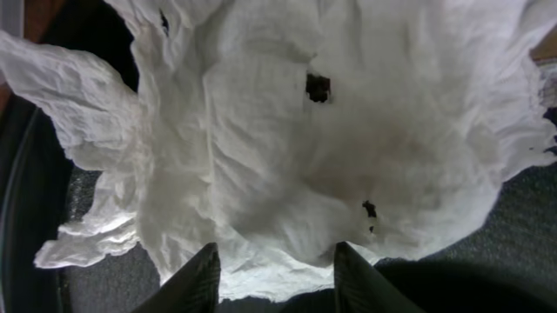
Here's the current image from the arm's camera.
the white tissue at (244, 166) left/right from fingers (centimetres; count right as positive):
-1.1
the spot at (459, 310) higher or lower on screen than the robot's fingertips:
lower
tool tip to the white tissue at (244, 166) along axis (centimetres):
1.7
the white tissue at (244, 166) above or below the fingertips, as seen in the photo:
above
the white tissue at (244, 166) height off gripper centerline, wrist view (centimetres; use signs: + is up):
2.6
